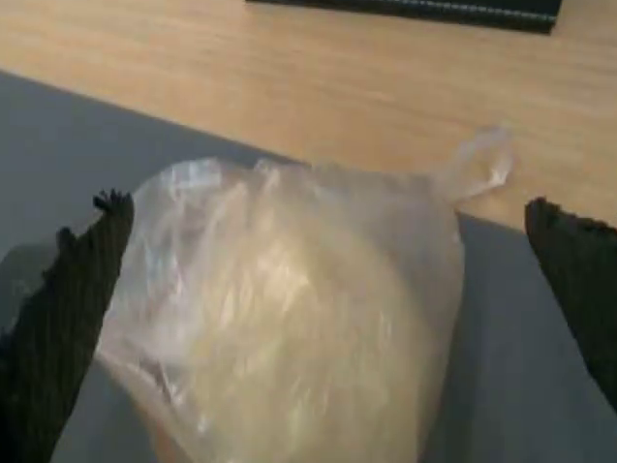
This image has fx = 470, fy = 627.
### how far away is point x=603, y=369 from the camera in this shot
98 millimetres

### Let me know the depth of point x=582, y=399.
160 millimetres

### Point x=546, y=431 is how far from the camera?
154 millimetres

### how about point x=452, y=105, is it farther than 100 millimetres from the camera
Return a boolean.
true

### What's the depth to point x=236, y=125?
242 millimetres

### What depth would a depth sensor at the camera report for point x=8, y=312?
75 millimetres

